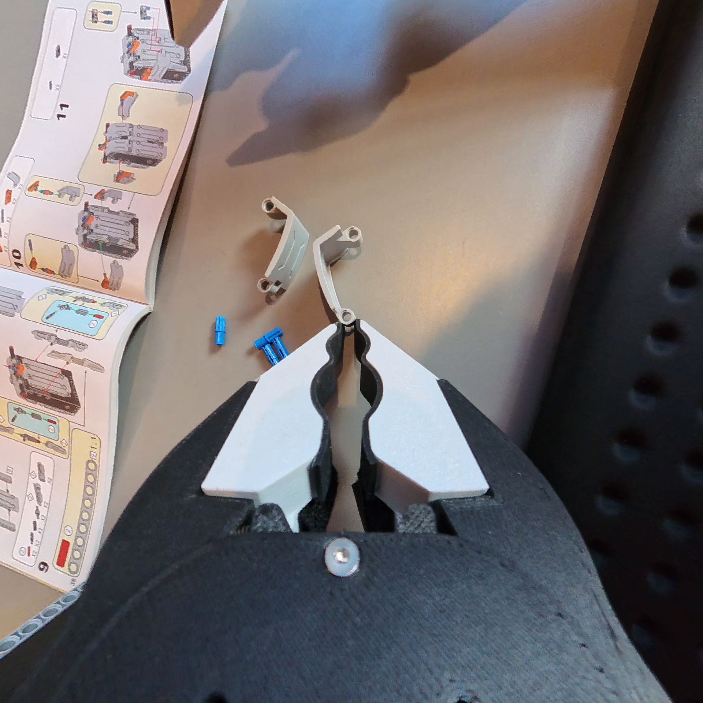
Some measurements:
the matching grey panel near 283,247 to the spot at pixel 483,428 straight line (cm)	11.3
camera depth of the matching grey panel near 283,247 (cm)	13.8
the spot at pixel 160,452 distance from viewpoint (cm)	17.2
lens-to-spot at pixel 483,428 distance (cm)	7.9
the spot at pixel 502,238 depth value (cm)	14.5
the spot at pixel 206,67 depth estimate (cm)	17.1
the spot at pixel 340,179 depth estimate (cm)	15.9
